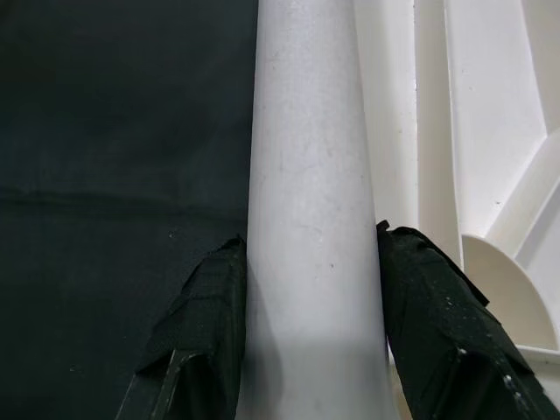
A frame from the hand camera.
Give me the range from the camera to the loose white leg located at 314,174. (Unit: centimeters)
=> 9.4 cm
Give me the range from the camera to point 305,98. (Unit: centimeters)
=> 10.4 cm
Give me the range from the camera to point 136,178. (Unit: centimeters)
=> 17.0 cm
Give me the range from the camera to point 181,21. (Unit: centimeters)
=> 21.6 cm
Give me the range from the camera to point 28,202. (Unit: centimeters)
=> 16.2 cm
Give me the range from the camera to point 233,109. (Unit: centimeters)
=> 19.0 cm
